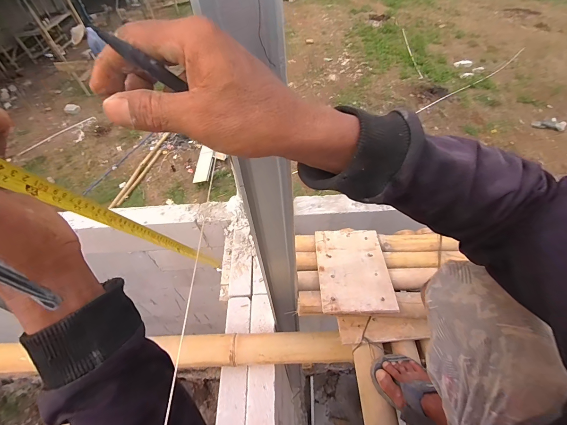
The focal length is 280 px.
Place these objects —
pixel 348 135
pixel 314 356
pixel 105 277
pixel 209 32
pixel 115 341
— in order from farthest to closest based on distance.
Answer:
pixel 105 277
pixel 314 356
pixel 115 341
pixel 348 135
pixel 209 32

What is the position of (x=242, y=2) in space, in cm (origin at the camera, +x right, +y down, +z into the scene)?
(-3.8, -19.3, 25.8)

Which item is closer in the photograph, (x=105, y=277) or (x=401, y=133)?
(x=401, y=133)

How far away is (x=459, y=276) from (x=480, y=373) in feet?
0.334

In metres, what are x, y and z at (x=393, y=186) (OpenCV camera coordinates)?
(0.082, -0.020, 0.211)

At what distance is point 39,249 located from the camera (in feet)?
0.595

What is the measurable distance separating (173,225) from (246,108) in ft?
3.667

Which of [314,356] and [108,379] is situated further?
[314,356]

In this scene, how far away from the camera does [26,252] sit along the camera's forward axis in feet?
0.569

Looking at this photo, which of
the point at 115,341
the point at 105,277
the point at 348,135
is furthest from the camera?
the point at 105,277

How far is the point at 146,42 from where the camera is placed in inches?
6.22

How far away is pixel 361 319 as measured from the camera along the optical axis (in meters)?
0.714

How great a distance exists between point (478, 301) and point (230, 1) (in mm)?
381

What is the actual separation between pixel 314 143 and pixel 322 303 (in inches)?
22.19

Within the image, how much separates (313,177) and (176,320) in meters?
2.170

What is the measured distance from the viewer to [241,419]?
73.5cm

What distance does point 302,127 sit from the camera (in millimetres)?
172

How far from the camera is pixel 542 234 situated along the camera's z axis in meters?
0.209

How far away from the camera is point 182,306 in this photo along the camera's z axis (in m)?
1.922

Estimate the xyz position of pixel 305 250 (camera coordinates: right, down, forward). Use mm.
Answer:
(62, 109, 795)

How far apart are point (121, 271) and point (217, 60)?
150.3 cm

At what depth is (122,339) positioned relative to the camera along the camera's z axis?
0.713 feet

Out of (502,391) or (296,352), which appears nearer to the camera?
(502,391)
